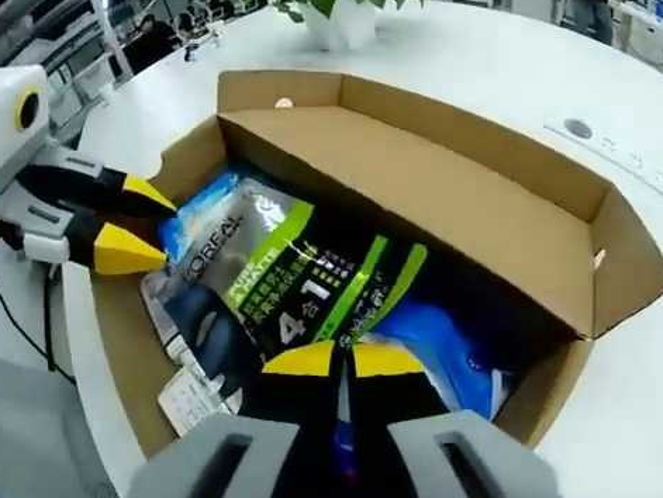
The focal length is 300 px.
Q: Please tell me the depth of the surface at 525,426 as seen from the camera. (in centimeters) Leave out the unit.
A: 7.1
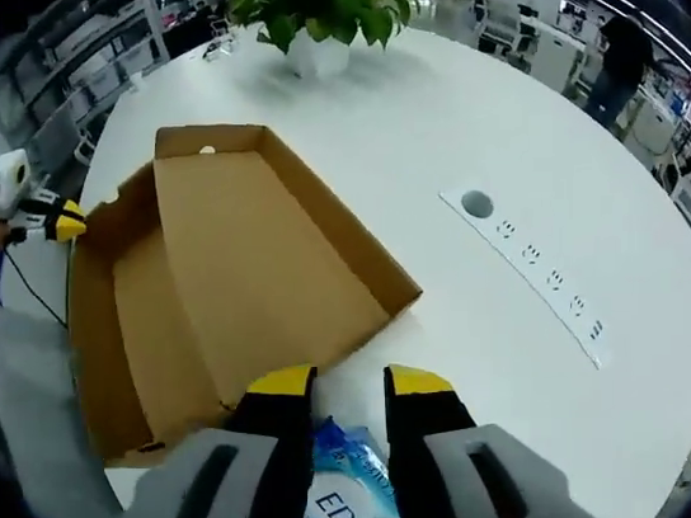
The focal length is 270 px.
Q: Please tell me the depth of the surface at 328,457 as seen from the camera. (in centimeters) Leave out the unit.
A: 14.9
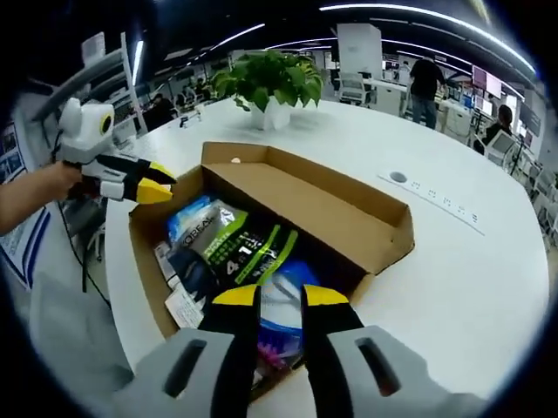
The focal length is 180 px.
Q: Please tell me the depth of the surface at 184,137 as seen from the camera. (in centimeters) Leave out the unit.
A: 74.6
